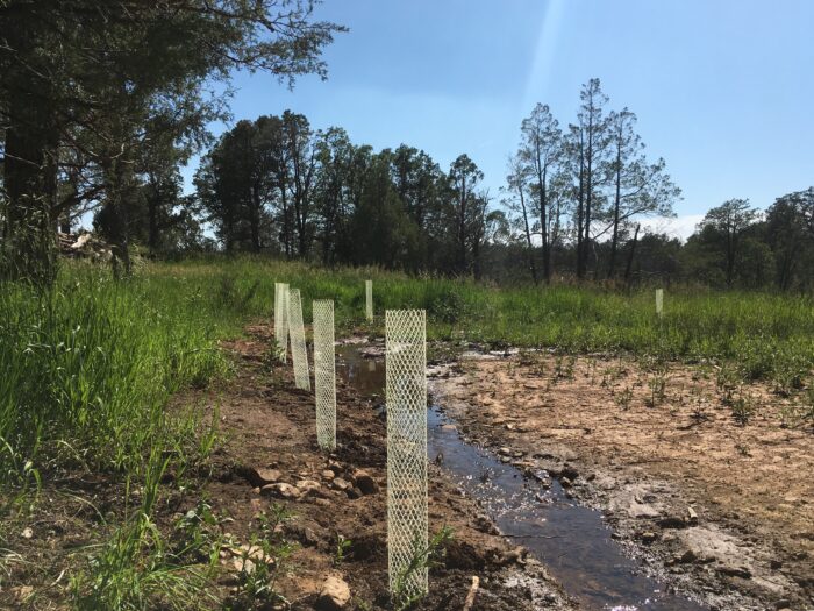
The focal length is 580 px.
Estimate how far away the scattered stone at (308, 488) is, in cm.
336.4
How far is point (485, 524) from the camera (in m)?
3.367
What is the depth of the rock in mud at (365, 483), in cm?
361.1
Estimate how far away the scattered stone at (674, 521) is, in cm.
342.4
